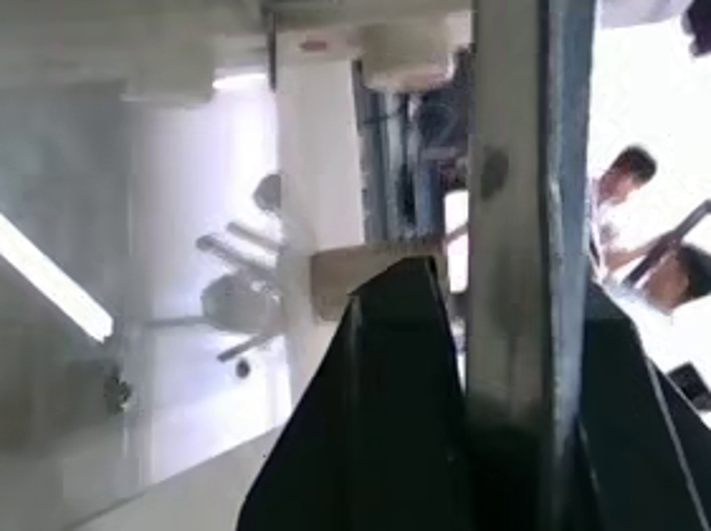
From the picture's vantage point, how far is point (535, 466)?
0.064 meters

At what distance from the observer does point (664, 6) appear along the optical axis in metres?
0.392

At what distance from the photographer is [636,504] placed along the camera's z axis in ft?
0.197

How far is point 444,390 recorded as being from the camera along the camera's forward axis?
0.233 ft

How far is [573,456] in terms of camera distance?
0.212ft

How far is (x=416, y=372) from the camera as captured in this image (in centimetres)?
7.3

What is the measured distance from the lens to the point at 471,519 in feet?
0.200

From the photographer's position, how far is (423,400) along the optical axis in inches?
2.74
